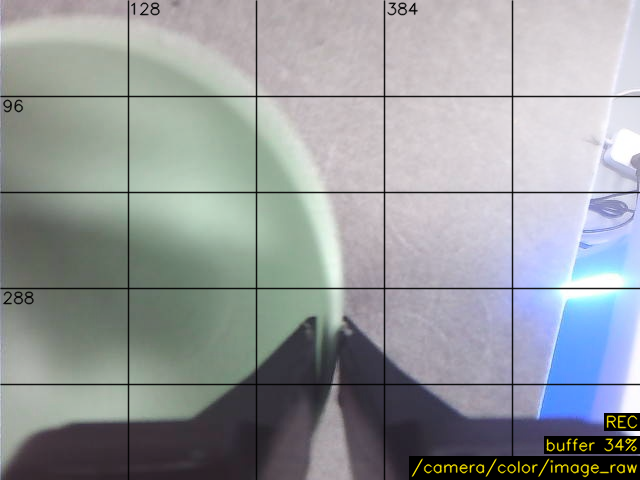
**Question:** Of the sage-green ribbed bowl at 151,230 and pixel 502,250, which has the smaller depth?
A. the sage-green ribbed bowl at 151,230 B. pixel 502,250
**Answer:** A.

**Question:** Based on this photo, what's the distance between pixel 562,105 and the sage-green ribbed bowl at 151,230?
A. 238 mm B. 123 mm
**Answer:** A.

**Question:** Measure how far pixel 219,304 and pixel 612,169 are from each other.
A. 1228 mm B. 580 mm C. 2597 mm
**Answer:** A.

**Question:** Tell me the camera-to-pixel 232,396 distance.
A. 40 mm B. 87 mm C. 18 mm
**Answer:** B.

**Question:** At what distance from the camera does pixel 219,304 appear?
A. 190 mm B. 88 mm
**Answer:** A.

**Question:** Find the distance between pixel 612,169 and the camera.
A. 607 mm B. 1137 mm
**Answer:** B.

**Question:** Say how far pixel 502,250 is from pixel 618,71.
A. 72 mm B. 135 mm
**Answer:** B.

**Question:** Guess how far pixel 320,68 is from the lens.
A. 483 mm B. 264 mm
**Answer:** B.

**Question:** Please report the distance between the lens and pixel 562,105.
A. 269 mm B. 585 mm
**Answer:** A.

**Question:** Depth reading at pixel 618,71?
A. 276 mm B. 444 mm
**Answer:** A.

